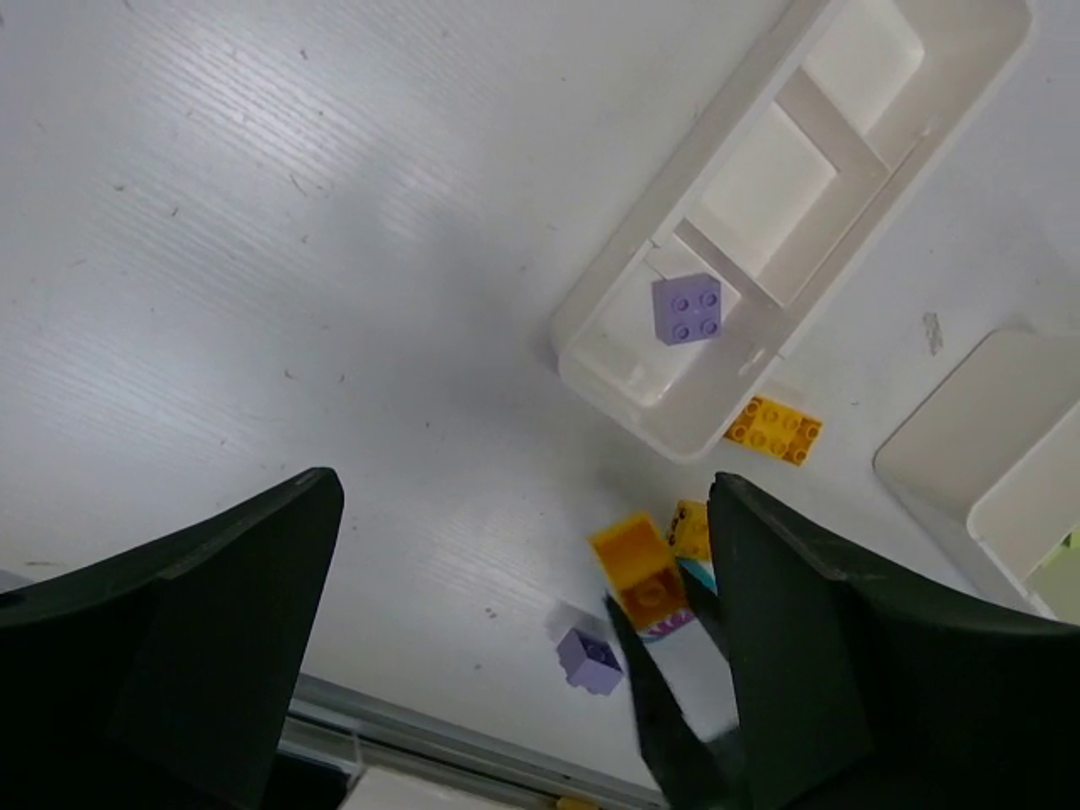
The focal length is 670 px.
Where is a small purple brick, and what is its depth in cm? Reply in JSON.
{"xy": [684, 302], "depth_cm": 34.9}
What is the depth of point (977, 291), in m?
0.422
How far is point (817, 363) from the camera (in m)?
0.410
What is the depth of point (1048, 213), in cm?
41.5
